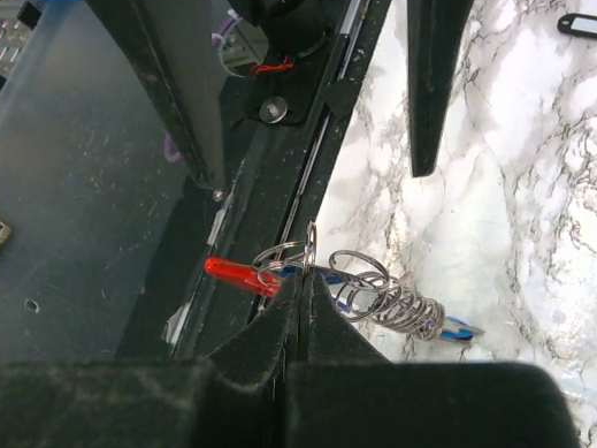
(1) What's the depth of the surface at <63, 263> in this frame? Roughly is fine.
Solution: 50 cm.
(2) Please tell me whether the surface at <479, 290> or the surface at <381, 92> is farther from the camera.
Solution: The surface at <381, 92>.
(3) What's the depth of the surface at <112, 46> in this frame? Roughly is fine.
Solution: 60 cm.
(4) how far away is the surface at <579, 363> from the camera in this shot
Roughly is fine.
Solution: 29 cm.
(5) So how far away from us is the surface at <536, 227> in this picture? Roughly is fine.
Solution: 33 cm.
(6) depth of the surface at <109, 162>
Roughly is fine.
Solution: 53 cm.
